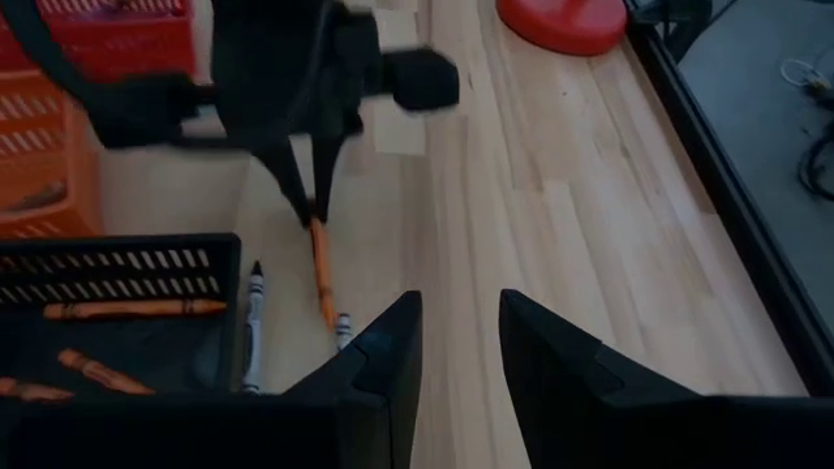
**Which way should the gripper move sideways to bump into the orange crayon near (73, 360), left or right, from the camera's view?**
left

**From the camera's view, which side of the orange crayon, left or right, is nearer to the gripper?**
right

**Suppose the black basket near (172, 352) gets nudged to the right in the picture; would it end up more centred?**
yes

